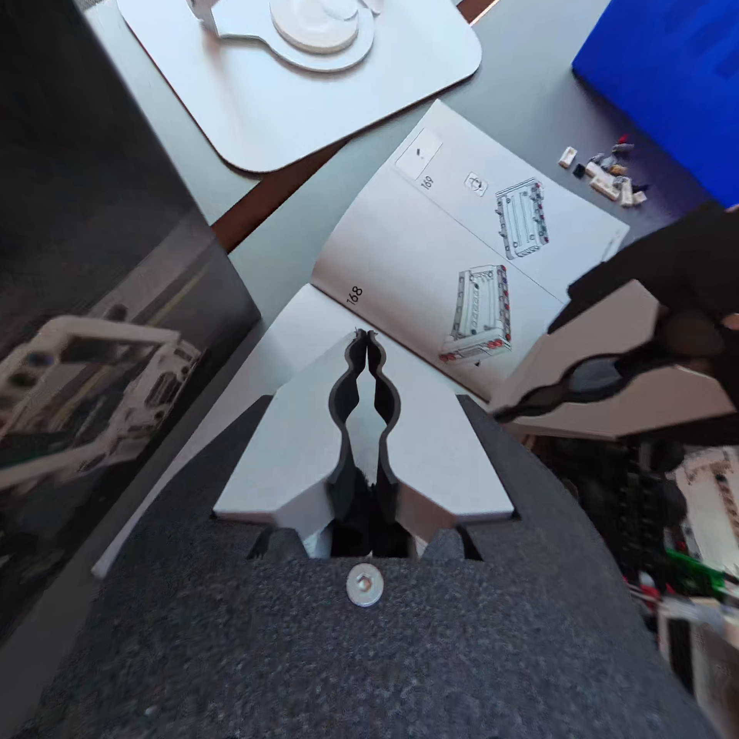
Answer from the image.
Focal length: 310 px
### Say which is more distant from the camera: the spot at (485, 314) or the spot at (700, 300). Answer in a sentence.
Between the spot at (485, 314) and the spot at (700, 300), the more distant from the lens is the spot at (485, 314).

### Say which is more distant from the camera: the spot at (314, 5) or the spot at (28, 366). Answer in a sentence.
Between the spot at (314, 5) and the spot at (28, 366), the more distant from the lens is the spot at (314, 5).

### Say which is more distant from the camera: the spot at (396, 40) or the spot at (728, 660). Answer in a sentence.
Between the spot at (396, 40) and the spot at (728, 660), the more distant from the lens is the spot at (396, 40).

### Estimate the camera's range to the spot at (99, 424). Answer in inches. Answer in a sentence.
The z-distance from the camera to the spot at (99, 424) is 4.4 inches.

